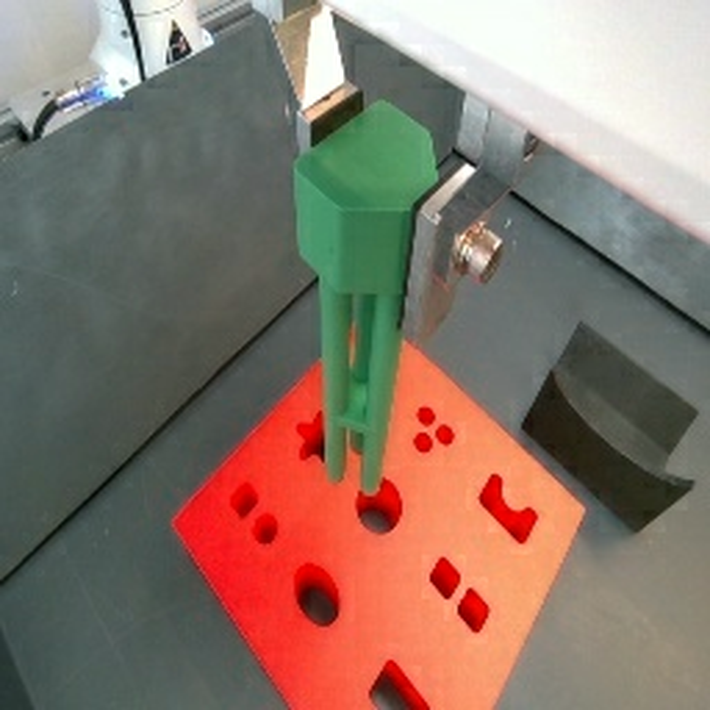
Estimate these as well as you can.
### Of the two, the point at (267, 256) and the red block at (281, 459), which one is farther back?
The point at (267, 256) is more distant.

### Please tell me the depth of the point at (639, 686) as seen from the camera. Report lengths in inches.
13.0 inches from the camera.

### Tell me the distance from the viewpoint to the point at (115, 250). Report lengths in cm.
38.3 centimeters from the camera.

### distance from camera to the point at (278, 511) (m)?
The depth is 0.332 meters.

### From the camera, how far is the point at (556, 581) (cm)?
Roughly 36.4 centimeters.

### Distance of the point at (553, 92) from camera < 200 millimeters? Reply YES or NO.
YES

